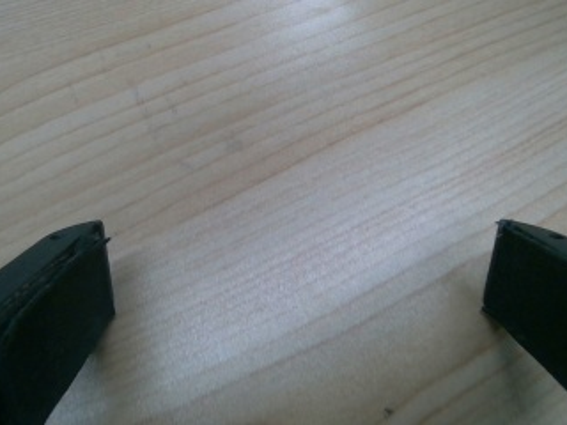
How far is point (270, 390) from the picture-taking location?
0.291 ft

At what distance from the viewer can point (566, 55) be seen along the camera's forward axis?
0.463ft

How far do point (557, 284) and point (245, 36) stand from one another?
120mm

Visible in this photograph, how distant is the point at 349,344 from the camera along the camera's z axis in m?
0.094

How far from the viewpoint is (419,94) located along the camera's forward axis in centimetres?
13.0

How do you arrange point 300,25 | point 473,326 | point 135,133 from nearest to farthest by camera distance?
1. point 473,326
2. point 135,133
3. point 300,25

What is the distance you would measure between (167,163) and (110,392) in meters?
0.063

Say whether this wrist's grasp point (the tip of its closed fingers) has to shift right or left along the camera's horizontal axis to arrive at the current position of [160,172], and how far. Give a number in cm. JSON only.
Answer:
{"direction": "left", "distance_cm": 3.8}

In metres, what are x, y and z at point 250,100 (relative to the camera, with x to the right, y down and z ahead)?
(-0.011, -0.037, 0.126)

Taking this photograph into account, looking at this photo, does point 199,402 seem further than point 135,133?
No

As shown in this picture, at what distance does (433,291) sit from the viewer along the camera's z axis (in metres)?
0.101

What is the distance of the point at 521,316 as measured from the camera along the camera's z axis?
0.080 meters

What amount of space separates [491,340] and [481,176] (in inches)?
1.87

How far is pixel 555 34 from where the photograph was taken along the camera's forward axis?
0.146 metres

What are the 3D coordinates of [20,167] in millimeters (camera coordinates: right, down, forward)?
(-80, -14, 111)

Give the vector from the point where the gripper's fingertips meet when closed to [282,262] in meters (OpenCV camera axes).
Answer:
(-0.002, 0.006, -0.012)

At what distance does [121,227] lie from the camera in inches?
4.11

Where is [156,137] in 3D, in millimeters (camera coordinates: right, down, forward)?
(-40, -24, 118)

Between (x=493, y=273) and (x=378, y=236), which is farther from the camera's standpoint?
(x=378, y=236)

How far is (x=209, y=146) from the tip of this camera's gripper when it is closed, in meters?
0.037

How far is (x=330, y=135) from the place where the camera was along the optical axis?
121 millimetres

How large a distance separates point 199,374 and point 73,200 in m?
0.061

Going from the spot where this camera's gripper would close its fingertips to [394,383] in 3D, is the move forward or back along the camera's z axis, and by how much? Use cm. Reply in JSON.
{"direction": "back", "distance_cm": 2.3}

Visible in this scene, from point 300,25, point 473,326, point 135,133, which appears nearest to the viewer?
point 473,326

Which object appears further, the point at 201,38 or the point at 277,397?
the point at 201,38

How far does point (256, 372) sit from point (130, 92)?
0.097 m

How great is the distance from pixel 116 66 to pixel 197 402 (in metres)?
0.111
